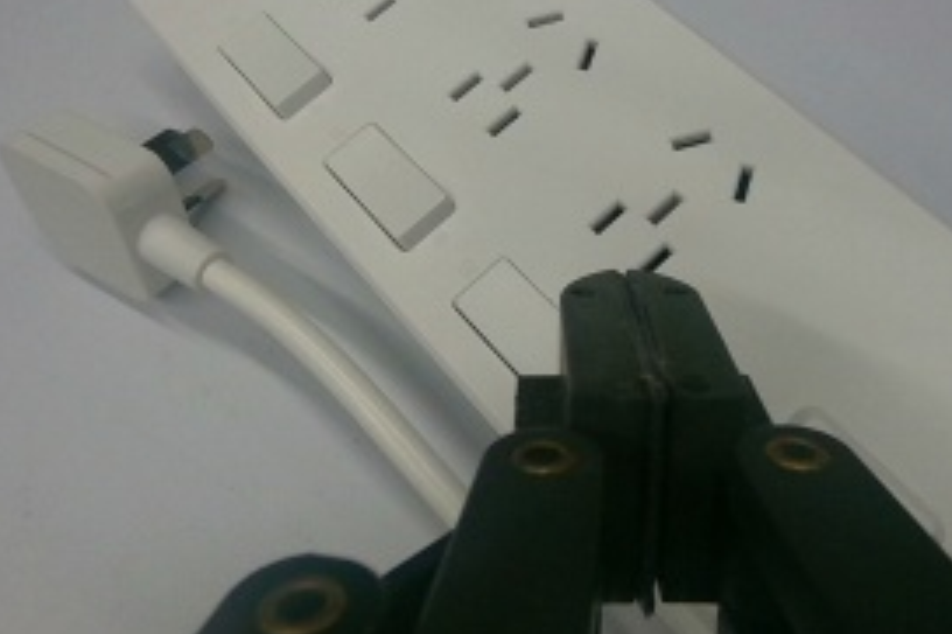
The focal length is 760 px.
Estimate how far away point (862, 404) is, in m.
0.12
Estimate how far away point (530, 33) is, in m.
0.16
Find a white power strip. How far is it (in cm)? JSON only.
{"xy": [638, 169], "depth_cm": 14.7}
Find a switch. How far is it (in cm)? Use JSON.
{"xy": [505, 306], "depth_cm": 14.1}
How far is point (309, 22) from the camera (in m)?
0.17
